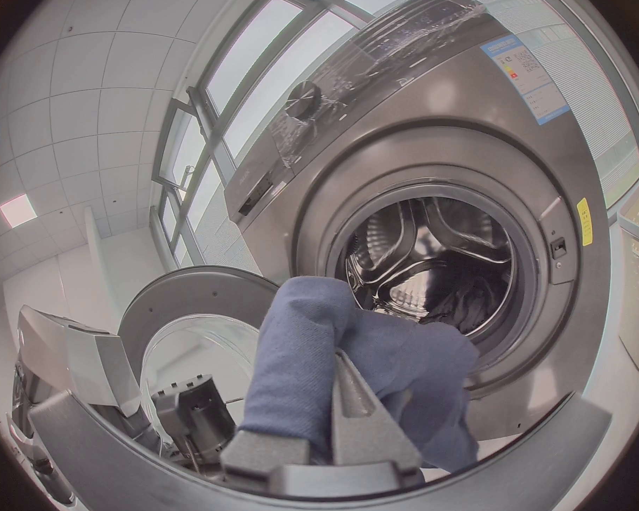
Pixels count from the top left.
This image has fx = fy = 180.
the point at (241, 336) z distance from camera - 27.8 centimeters
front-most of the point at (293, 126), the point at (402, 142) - The point at (402, 142)
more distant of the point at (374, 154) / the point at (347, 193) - The point at (347, 193)
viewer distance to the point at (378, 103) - 17.1 centimeters
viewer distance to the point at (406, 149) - 18.4 centimeters
